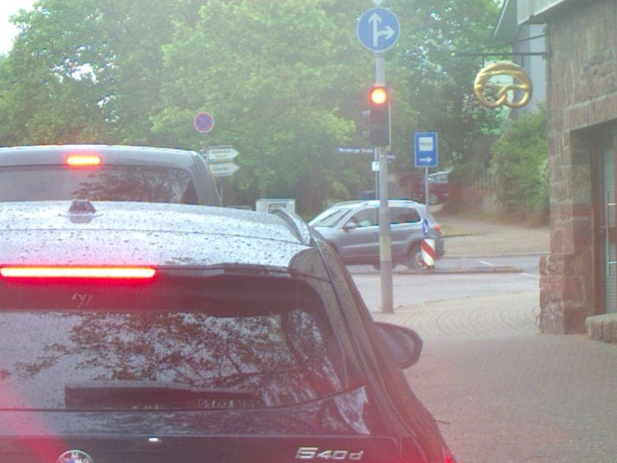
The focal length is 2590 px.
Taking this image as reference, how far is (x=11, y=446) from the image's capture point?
5.25 m

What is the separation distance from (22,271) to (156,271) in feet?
0.90

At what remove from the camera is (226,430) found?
527 cm

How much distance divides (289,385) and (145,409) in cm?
32

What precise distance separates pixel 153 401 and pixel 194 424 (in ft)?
0.32

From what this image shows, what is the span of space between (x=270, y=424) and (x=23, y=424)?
0.51 meters

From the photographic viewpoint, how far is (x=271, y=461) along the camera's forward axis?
5.33 meters

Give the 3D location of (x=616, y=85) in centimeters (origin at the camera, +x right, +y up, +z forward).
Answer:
(294, 139, 2493)

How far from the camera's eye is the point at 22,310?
5.31 m

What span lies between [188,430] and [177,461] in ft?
0.23

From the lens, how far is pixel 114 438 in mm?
5293

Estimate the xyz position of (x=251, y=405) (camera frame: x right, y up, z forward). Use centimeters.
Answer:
(-12, -35, 529)

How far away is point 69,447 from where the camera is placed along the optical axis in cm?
526

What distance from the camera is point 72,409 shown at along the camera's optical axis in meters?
5.30

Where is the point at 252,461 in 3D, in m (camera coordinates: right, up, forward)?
(-0.11, -0.47, 5.32)

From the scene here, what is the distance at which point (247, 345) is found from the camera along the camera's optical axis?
5.34m

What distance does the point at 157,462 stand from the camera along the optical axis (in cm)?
529

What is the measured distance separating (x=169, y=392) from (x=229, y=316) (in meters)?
0.20
